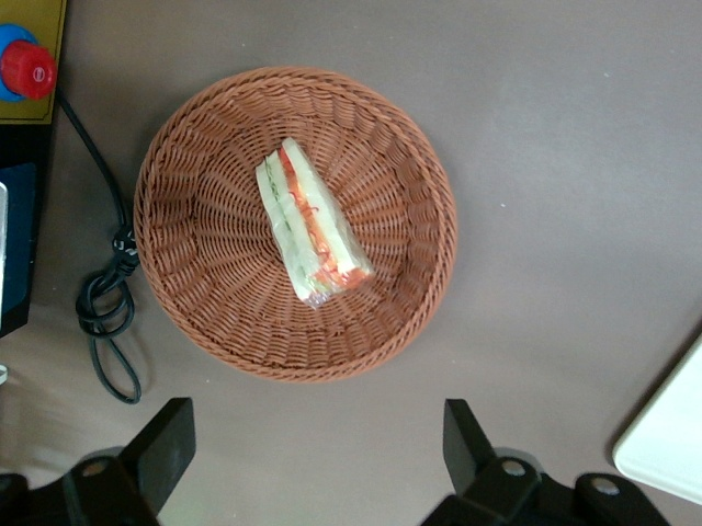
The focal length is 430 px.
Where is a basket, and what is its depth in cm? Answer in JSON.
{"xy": [427, 208], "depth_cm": 37.9}
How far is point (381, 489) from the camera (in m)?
0.544
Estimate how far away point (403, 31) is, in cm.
37.2
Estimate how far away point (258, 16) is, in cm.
37.4
